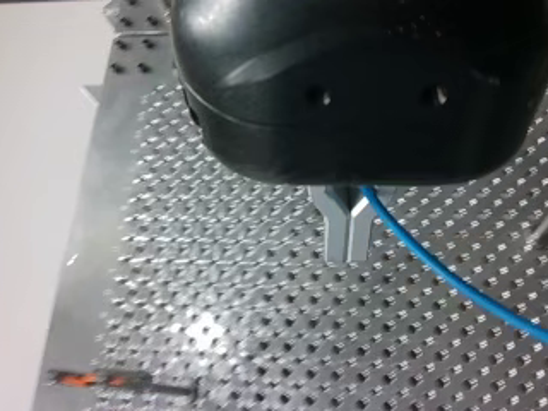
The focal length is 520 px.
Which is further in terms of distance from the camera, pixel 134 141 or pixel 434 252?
pixel 134 141

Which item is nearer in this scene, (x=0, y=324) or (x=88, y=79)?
(x=0, y=324)

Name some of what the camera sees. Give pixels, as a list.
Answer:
- blue cable (485, 302)

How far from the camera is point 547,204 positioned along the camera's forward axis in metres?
0.423

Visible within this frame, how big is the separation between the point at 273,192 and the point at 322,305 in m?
0.114

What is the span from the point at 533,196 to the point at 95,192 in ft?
1.298

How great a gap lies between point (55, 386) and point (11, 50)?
374 mm

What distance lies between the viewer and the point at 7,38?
608 millimetres

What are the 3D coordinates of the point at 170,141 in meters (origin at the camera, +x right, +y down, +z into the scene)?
(-0.100, -0.062, 0.516)

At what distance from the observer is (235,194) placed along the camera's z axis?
480 mm

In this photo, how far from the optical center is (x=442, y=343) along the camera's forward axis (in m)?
0.397

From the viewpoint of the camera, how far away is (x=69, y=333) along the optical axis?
18.01 inches

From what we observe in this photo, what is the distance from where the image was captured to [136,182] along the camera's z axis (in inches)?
19.84

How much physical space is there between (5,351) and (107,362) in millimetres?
96

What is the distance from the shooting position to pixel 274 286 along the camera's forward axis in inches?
17.28

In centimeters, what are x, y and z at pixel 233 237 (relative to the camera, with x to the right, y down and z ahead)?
(-3.6, 2.8, 46.3)

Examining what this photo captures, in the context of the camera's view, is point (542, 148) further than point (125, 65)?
No

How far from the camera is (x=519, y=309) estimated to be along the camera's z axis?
396mm
